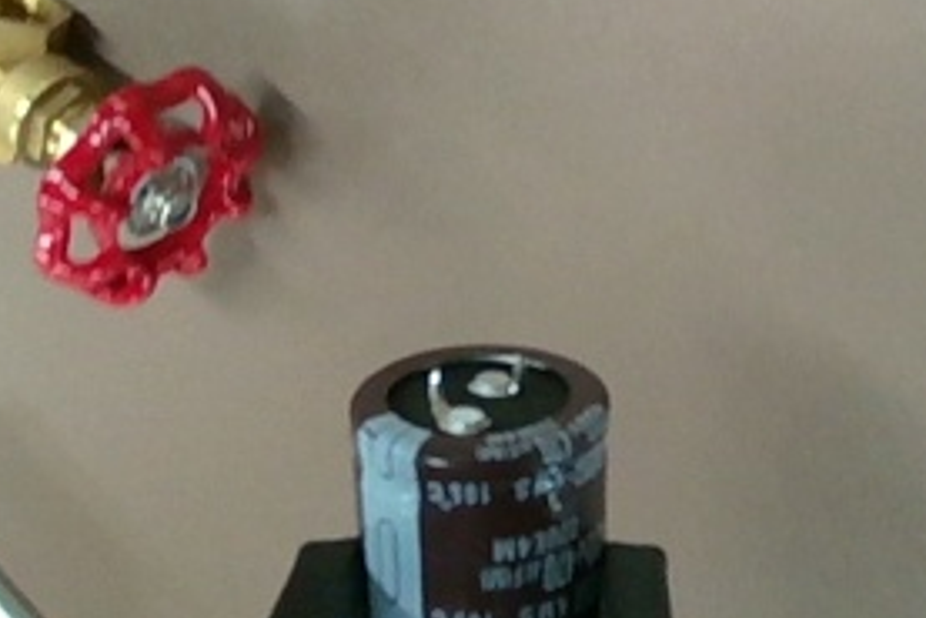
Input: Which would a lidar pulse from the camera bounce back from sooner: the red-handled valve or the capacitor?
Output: the capacitor
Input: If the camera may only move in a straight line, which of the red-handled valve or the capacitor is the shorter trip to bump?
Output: the capacitor
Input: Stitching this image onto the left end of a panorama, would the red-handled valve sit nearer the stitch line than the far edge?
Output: no
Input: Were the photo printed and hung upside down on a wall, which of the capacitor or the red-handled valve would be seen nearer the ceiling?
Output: the capacitor
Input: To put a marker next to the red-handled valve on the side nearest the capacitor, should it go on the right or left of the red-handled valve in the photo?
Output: right
